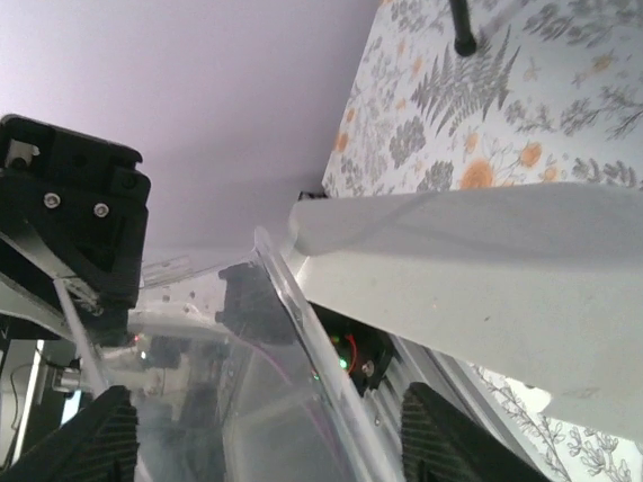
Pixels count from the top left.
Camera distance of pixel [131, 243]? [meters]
0.191 meters
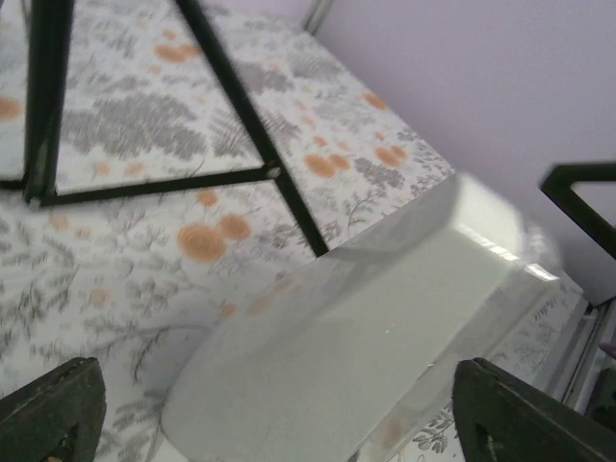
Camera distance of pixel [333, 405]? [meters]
0.167 meters
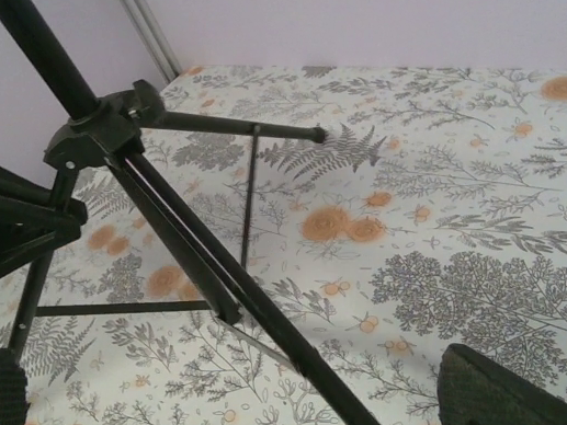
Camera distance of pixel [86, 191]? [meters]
0.668 meters
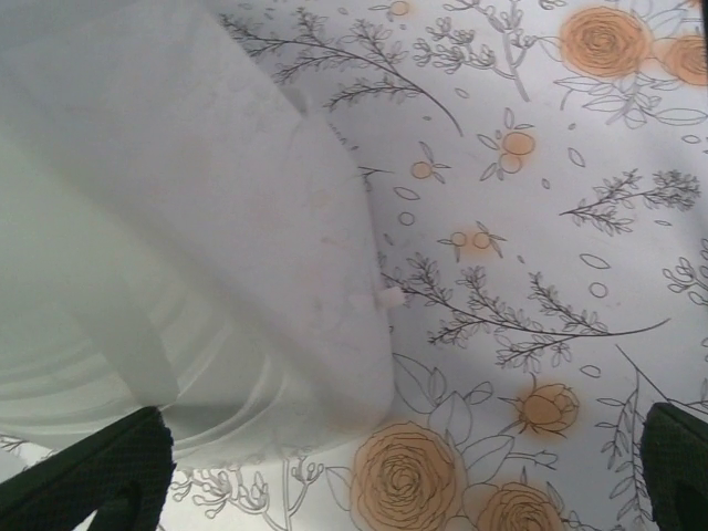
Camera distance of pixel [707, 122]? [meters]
0.182 meters
